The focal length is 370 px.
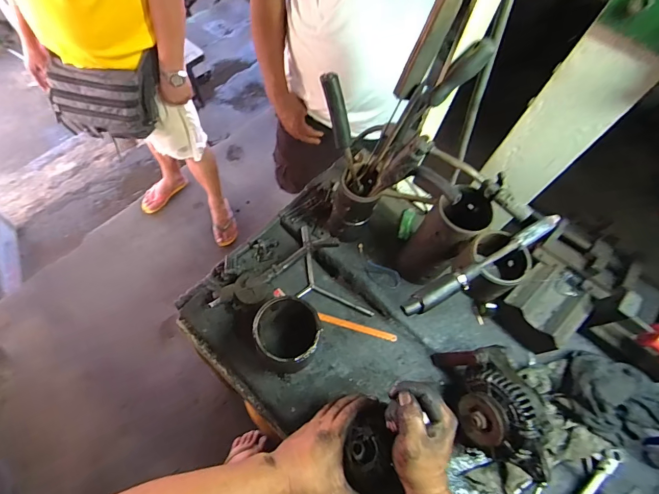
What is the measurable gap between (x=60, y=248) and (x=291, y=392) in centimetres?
179.4

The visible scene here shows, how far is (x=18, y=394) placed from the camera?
4.250 feet

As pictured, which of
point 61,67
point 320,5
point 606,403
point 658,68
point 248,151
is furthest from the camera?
point 248,151

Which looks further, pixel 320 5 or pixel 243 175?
pixel 243 175

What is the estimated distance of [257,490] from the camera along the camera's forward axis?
0.447 m

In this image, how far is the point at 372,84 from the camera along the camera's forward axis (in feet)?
2.822

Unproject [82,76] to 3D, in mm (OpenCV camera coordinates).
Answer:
(-671, -464, 978)

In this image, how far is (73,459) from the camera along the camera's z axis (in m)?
1.253

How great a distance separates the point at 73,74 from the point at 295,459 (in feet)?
3.635

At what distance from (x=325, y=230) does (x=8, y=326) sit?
1.454 m

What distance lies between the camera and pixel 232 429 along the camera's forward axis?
140.1 centimetres

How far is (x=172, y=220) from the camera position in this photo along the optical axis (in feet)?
5.672

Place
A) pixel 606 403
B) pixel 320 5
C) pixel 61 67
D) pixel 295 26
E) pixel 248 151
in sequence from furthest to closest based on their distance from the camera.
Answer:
pixel 248 151
pixel 61 67
pixel 295 26
pixel 320 5
pixel 606 403

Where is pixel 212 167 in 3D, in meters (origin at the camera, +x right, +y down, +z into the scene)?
(-0.480, -0.324, 1.491)

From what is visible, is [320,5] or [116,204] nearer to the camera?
[320,5]

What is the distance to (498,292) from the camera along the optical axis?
57.6 centimetres

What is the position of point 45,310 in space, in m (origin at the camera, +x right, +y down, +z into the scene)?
(-1.168, 0.261, 1.468)

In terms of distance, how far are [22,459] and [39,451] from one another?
49mm

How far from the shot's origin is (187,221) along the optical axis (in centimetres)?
172.4

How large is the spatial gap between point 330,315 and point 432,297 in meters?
0.282

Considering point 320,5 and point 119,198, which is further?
point 119,198

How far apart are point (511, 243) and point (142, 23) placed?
3.313 feet

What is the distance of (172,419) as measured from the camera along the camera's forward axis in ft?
4.528
